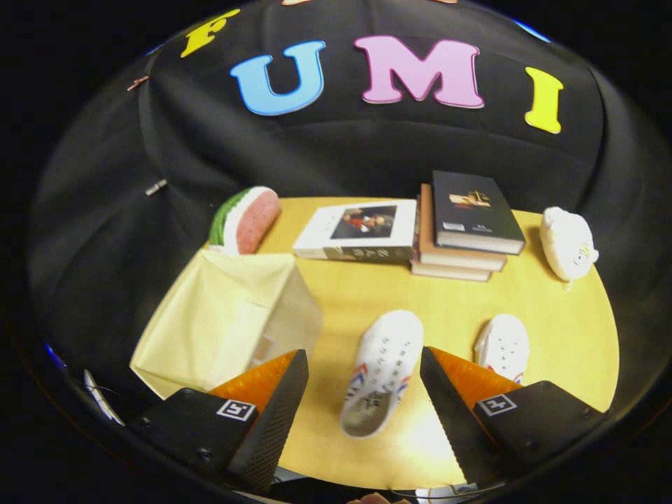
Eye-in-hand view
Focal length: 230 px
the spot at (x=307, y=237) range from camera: 0.540 meters
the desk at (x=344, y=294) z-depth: 0.444 meters
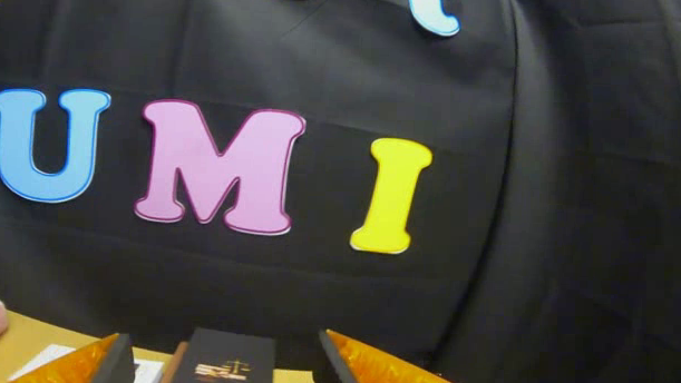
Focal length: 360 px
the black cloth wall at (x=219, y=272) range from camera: 0.814 meters
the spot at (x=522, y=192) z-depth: 0.963 meters
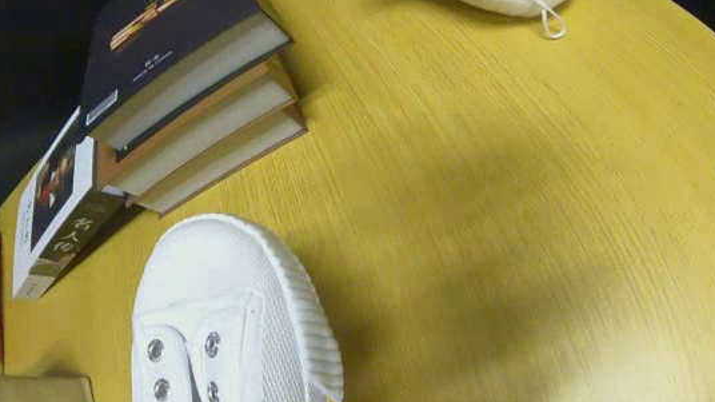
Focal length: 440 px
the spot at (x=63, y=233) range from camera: 0.366 meters
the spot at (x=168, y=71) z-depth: 0.264 meters
